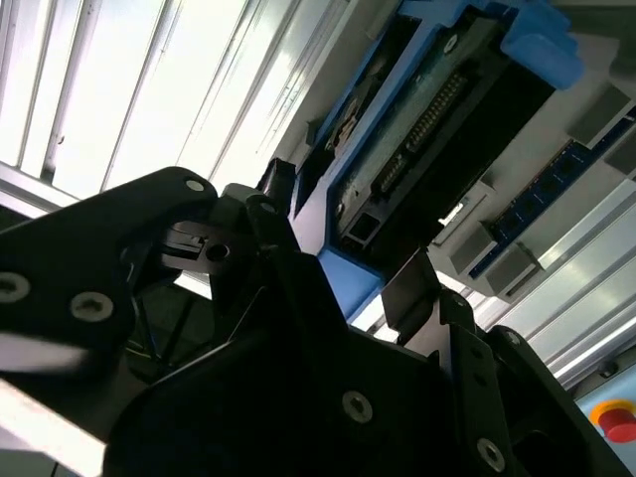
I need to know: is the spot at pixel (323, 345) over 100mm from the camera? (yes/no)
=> no
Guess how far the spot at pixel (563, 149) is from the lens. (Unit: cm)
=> I'd say 24.6cm.
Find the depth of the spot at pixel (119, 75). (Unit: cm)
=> It's 24.2cm away.
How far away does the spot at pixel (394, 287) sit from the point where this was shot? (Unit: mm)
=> The camera is 137mm from the spot at pixel (394, 287).
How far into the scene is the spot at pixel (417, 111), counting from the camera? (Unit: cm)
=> Roughly 10.5cm.
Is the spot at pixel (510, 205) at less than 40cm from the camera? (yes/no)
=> yes
